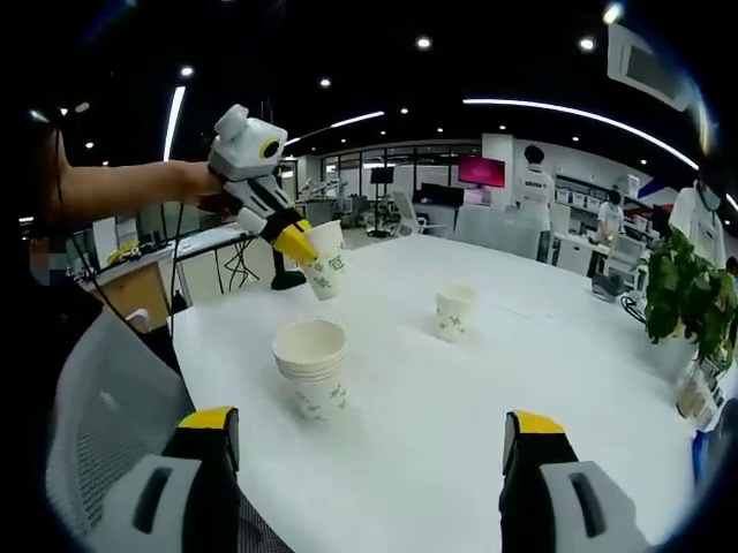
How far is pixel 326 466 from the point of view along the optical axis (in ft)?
0.651

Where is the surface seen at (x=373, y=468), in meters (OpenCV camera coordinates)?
(0.003, 0.174, 0.198)

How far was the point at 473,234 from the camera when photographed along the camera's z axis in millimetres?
1119

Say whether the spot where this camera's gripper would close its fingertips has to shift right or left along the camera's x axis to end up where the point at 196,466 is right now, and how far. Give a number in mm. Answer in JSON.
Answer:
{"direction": "left", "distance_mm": 69}

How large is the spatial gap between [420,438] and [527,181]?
245.8cm

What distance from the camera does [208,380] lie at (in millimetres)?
293

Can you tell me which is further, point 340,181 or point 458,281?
point 340,181

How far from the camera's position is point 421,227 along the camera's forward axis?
216.3cm

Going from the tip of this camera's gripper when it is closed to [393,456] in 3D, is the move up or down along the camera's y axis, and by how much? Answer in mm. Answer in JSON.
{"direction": "down", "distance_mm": 113}

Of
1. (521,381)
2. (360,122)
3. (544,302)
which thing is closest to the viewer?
(521,381)

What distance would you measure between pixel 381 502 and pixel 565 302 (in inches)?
27.32

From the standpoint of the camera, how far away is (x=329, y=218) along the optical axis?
5226 millimetres

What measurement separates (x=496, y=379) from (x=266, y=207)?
37.7 cm

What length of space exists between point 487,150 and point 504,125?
73.2cm

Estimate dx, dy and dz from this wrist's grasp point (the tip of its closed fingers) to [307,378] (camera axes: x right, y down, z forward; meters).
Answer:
(-0.067, 0.019, 0.075)

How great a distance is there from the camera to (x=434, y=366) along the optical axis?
343mm

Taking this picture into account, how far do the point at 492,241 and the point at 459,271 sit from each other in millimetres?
475

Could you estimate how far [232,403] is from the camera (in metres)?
0.261

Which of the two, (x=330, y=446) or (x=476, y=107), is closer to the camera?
(x=330, y=446)

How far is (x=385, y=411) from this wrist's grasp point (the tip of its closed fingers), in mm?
165

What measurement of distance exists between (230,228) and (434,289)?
2.130 ft

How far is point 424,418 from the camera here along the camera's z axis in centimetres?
25.7

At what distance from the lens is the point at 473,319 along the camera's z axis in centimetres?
46.8

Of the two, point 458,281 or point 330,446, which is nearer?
point 330,446

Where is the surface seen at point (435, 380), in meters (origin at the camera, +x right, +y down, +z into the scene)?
(0.091, 0.120, 0.315)

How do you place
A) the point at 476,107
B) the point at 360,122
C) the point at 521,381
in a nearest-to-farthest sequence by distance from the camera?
the point at 521,381 < the point at 476,107 < the point at 360,122

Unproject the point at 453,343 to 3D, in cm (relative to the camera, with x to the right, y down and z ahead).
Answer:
(14.3, 8.4, 39.3)
